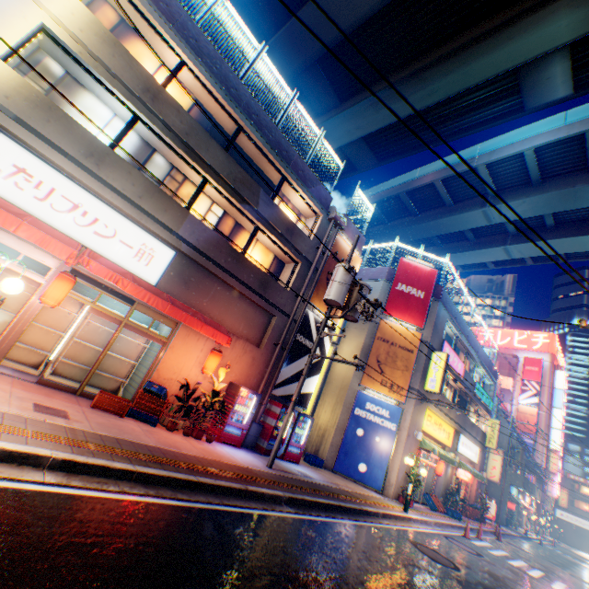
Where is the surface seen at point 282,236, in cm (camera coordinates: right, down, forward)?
(-53, -266, 1361)

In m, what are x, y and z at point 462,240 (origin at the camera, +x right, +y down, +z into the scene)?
(18.09, -5.80, 31.72)

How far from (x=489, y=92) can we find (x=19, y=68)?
83.4 ft

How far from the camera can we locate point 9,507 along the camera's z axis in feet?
11.2

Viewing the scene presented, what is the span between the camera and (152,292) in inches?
368

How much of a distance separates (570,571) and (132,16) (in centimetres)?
3695

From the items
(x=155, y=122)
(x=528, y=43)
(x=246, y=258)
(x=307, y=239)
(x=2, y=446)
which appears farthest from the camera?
(x=528, y=43)

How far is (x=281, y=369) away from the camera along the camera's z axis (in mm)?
13125

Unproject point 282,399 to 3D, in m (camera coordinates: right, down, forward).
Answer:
(-0.58, 4.89, 13.66)

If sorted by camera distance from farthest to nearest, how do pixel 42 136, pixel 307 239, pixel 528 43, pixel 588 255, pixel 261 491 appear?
1. pixel 588 255
2. pixel 528 43
3. pixel 307 239
4. pixel 42 136
5. pixel 261 491

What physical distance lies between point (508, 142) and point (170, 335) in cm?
2739

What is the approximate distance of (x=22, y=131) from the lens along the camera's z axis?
7609 millimetres

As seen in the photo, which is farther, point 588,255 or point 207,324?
point 588,255

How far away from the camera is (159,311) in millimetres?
10055

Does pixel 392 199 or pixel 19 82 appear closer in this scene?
pixel 19 82

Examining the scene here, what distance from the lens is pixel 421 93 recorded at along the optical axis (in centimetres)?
2038

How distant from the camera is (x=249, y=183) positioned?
12352mm

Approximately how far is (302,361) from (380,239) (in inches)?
959

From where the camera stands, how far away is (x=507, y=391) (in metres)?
54.8

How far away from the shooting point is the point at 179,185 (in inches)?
448

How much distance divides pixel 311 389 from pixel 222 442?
5267 millimetres

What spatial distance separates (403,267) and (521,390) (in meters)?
50.8
